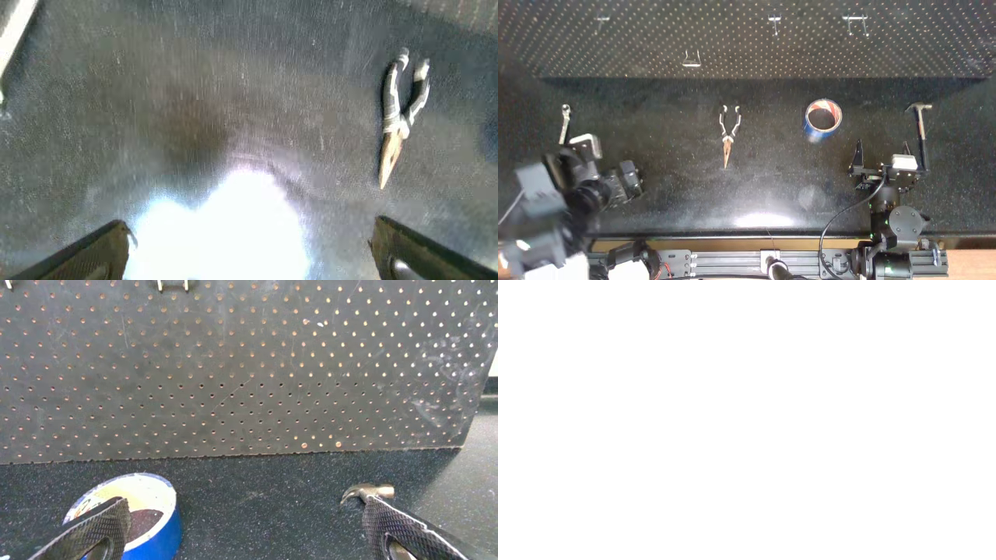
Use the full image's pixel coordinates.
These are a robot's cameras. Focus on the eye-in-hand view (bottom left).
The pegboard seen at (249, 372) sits 25.6 centimeters from the gripper's fingertips.
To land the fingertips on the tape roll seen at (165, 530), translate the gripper 7.1 centimeters left, 10.9 centimeters down and 7.2 centimeters forward.
